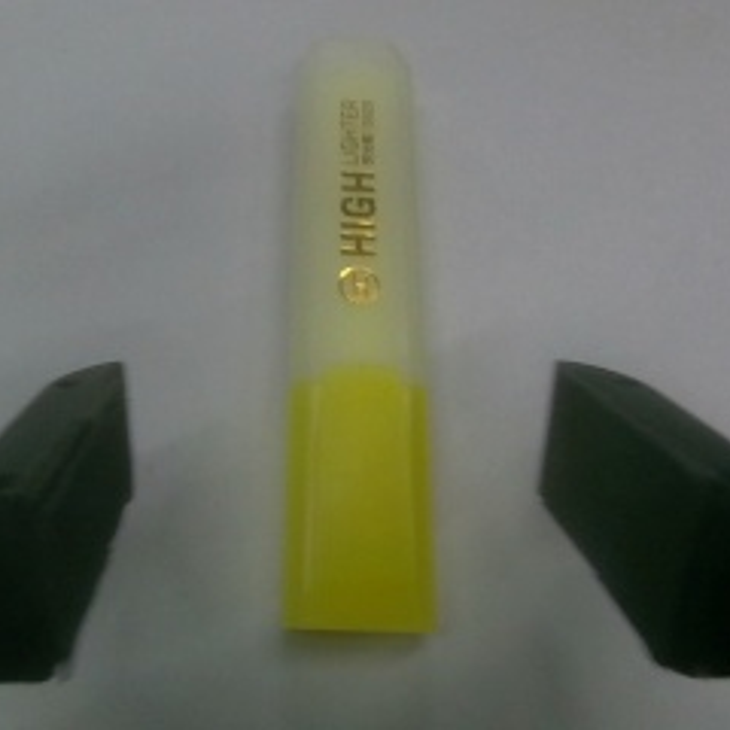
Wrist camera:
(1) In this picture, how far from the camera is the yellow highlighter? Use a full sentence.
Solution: From the viewpoint of this photo, the yellow highlighter is 11.1 cm away.
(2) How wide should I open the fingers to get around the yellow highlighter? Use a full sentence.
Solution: The real width of the yellow highlighter is roughly 2.4 cm.
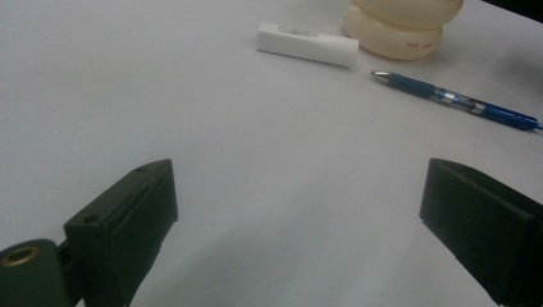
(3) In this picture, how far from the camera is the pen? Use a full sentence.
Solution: From the viewpoint of this photo, the pen is 23.9 cm away.
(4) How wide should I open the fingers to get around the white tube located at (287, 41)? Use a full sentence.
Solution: The real width of the white tube located at (287, 41) is roughly 2.2 cm.
